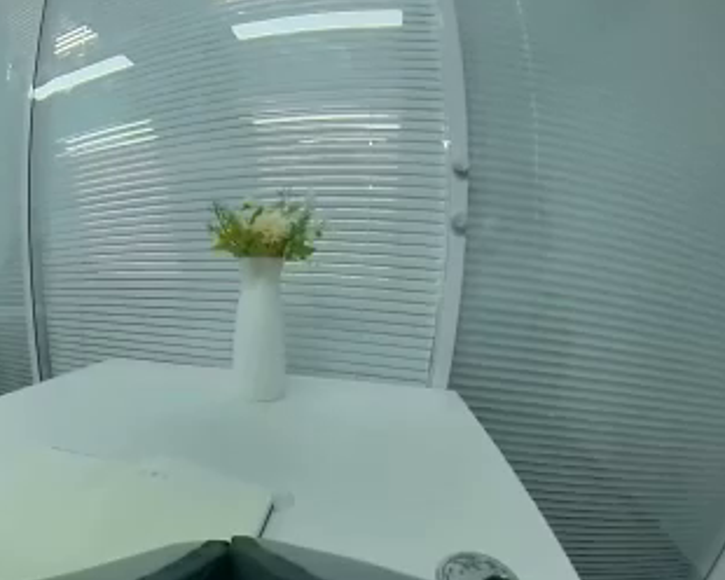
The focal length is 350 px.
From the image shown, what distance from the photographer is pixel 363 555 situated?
22.5 cm

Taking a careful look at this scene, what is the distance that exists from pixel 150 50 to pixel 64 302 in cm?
69.5

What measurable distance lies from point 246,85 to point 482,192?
1.727 ft

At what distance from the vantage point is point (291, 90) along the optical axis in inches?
28.02

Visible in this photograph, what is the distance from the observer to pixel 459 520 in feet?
0.944

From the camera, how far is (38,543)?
13.5 cm

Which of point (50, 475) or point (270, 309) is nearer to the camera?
point (50, 475)

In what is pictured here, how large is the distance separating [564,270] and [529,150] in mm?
238

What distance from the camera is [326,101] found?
713mm

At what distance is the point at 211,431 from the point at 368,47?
30.81 inches

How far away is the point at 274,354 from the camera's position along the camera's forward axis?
1.794 feet

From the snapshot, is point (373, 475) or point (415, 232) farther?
point (415, 232)

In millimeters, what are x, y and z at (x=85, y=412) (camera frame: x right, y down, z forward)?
(-386, 167, 374)

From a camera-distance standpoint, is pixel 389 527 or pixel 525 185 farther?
pixel 525 185

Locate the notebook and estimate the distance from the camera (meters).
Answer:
[90, 506], 0.191 meters

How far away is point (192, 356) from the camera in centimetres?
72.0

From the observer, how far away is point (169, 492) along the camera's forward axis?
0.236 metres

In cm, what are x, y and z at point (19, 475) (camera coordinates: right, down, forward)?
(-32.0, 17.2, 19.9)
